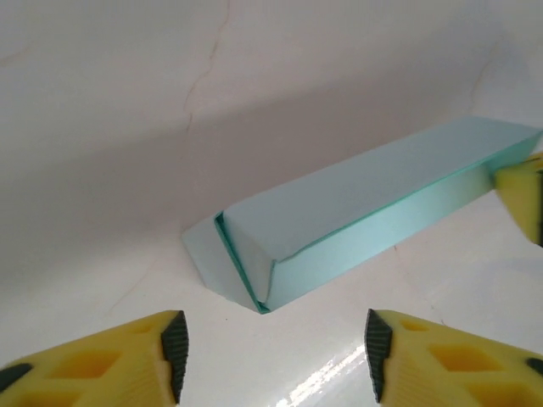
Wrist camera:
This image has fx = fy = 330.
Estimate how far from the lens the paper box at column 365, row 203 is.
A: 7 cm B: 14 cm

B

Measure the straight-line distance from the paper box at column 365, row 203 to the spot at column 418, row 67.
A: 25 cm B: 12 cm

A

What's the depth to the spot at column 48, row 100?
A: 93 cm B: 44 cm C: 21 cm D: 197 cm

C

